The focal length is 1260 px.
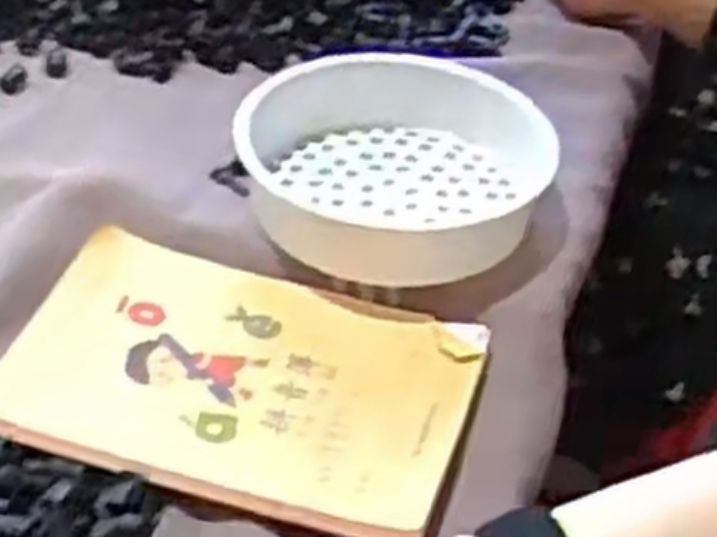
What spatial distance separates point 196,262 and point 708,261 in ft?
1.26

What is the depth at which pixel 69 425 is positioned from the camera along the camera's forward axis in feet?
1.82

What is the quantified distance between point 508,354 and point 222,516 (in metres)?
0.17

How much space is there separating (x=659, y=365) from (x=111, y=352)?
0.43m

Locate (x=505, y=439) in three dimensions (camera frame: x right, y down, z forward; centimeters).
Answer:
(6.6, 7.7, 56.6)

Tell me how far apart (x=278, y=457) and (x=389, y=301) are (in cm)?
12.3

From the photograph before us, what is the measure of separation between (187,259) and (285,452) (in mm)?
141

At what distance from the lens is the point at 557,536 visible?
0.41m

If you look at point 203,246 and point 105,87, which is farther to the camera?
point 105,87

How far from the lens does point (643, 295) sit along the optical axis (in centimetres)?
89.9

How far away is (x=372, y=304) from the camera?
0.64 m

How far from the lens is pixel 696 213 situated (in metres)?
0.91

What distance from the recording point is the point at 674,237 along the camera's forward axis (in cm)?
90.6

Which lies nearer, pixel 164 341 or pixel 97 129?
pixel 164 341

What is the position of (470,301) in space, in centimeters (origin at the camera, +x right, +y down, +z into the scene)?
(5.6, 1.7, 63.5)

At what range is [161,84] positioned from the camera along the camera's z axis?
77.0cm

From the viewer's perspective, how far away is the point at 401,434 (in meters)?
0.56

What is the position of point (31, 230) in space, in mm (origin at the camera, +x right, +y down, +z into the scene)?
(-172, -20, 656)

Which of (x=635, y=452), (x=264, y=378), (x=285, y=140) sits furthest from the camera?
(x=635, y=452)

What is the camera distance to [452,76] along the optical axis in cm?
73.1

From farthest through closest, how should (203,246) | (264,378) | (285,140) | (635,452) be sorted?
(635,452) > (285,140) > (203,246) > (264,378)

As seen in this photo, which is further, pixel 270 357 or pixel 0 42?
pixel 0 42

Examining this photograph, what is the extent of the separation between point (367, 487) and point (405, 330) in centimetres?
10.7
